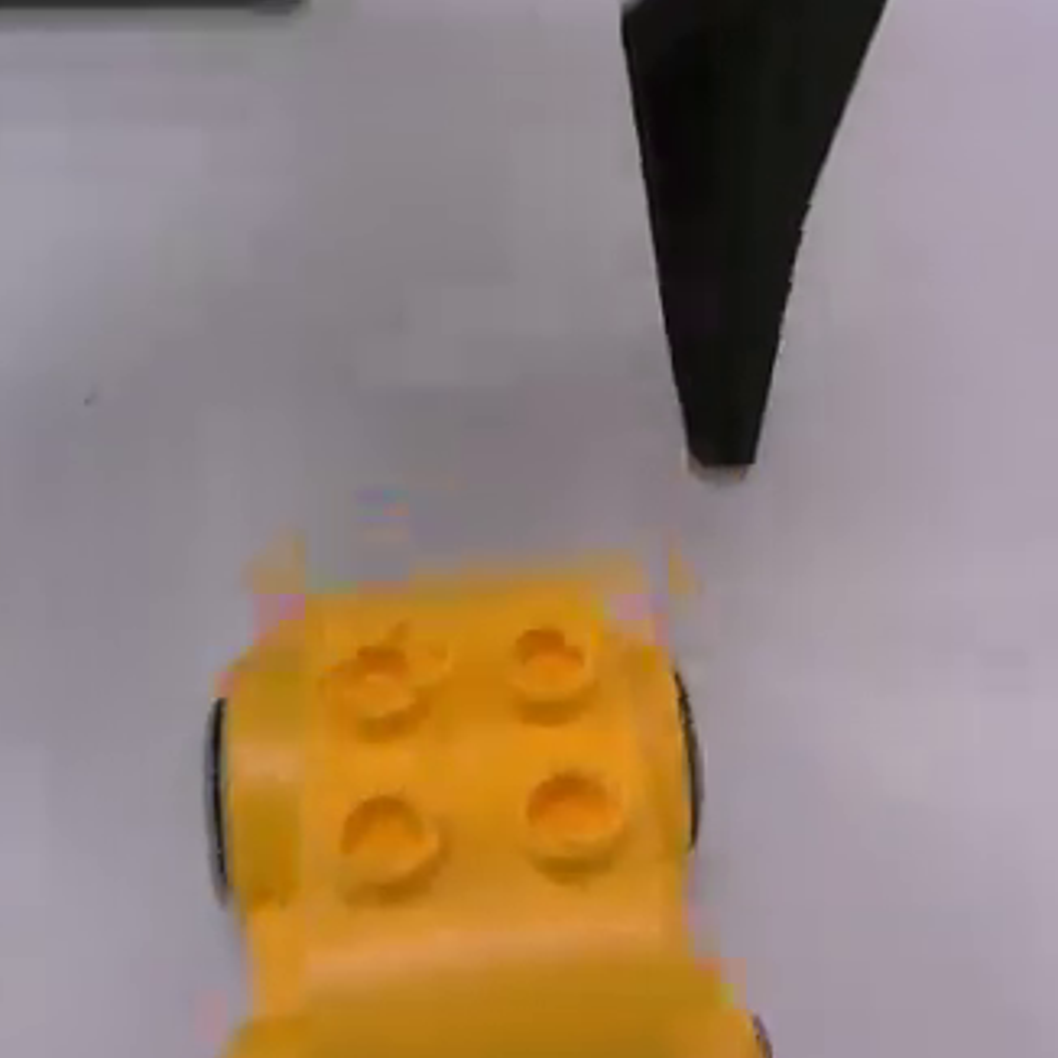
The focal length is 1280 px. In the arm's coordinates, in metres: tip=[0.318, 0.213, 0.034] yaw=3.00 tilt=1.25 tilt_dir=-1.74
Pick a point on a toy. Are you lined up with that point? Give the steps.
Toy: at (494, 1030)
Going straight down, the gripper lands at: (558, 1031)
Offset right in the picture ≈ -0.006 m
Offset up in the picture ≈ 0.000 m
Picture right, in the arm's axes = (cos(yaw), sin(yaw)) = (cos(3.00), sin(3.00)) = (-0.990, 0.141)
Picture up, in the arm's axes = (-sin(yaw), cos(yaw)) = (-0.141, -0.990)
Move = offset right · picture right + offset up · picture up = -0.006 · (-0.990, 0.141) + 0.000 · (-0.141, -0.990) = (0.006, -0.001) m
Goal = tip + move = (0.318, 0.213) + (0.006, -0.001) = (0.324, 0.212) m
Length of the move = √(0.006² + (-0.001)²) = 0.006 m
Lined up (within 0.02 m)? 0.006 < 0.02, so yes
